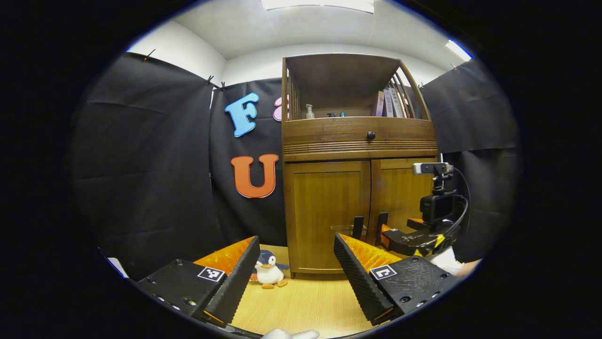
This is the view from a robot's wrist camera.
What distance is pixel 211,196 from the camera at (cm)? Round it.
77 cm.
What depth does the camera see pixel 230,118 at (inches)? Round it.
The depth is 34 in.
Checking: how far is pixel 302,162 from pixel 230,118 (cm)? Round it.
It's about 73 cm.
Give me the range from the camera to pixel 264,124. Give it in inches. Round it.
Approximately 34 in.
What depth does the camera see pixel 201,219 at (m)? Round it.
The camera is 0.67 m from pixel 201,219.
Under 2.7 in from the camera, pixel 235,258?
No
